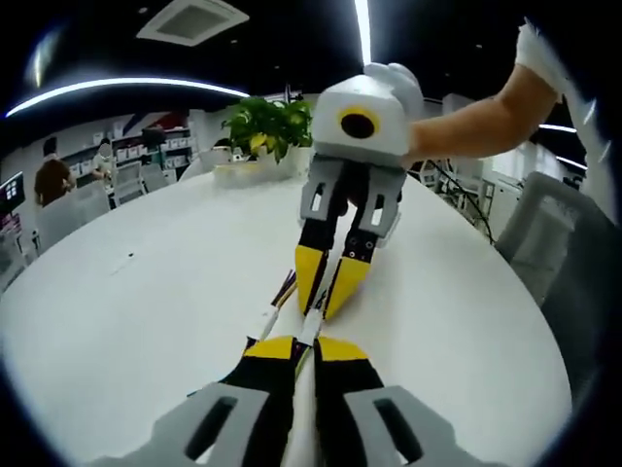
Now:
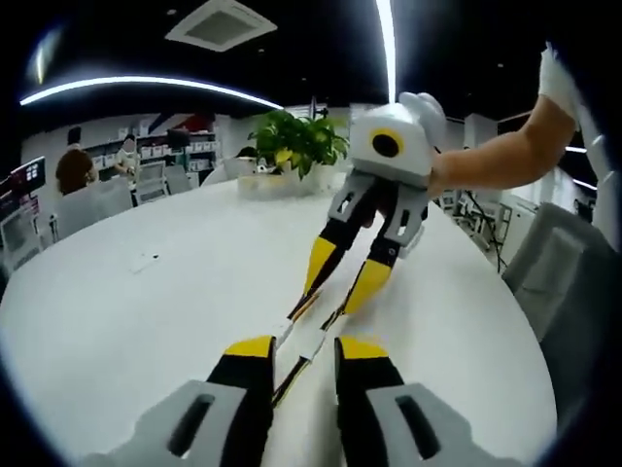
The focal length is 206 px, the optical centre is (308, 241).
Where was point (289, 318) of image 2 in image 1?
[273, 305]
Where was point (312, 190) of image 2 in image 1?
[289, 173]
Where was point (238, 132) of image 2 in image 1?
[213, 125]
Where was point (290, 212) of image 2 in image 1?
[268, 197]
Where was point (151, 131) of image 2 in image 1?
[125, 133]
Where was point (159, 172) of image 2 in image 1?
[136, 173]
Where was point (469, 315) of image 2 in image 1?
[464, 287]
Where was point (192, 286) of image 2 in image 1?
[172, 281]
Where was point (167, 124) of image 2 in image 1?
[142, 123]
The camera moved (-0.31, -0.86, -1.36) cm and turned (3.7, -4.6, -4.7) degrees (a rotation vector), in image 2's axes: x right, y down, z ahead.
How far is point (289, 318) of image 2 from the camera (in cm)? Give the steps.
Same point in image 1: (273, 305)
Lens distortion: small
With the camera's turn undone = (273, 305) rotated by (-3.7, 4.6, 4.7) degrees = (284, 317)
Shift in x = 284 - 289 = -5 px, too small to triangulate
Depth by eye ≈ 18.2 cm
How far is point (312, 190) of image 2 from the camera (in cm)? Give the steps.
Same point in image 1: (289, 173)
Lens distortion: small
With the camera's turn undone = (289, 173) rotated by (-3.7, 4.6, 4.7) degrees = (311, 187)
Shift in y = 187 - 190 = -3 px, too small to triangulate
Depth by eye ≈ 71.3 cm
